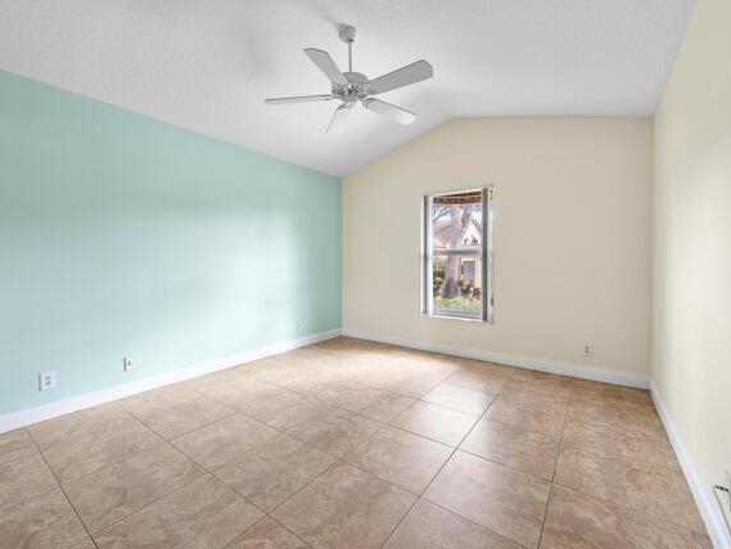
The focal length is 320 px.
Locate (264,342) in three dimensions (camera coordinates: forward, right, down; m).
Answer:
(4.04, -1.29, 0.86)

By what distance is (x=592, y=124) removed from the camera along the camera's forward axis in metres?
3.16

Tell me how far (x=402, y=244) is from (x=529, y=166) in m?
1.76

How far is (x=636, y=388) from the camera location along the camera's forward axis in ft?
9.93

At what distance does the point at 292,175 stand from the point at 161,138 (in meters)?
1.62

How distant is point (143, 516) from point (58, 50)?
9.48ft

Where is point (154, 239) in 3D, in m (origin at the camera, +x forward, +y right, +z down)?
(3.00, -2.00, -0.33)

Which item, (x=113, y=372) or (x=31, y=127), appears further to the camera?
(x=113, y=372)

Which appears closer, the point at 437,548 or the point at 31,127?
the point at 437,548

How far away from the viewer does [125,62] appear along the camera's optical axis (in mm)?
2284

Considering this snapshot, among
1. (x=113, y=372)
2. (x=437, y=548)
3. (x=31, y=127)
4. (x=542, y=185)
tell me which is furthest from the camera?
(x=542, y=185)

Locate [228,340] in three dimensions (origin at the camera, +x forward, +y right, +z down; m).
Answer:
(3.64, -1.57, 0.74)

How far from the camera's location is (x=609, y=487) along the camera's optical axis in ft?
5.65

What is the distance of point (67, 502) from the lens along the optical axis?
158 centimetres

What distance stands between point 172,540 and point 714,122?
3035mm

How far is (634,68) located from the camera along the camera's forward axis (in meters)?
2.29

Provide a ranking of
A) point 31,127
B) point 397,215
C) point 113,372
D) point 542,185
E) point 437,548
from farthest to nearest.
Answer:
1. point 397,215
2. point 542,185
3. point 113,372
4. point 31,127
5. point 437,548

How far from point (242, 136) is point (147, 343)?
2322 millimetres

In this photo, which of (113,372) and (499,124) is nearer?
(113,372)

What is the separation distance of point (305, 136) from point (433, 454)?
11.1ft

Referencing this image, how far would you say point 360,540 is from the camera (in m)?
1.38

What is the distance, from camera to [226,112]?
304 centimetres

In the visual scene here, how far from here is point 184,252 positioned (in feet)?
10.6
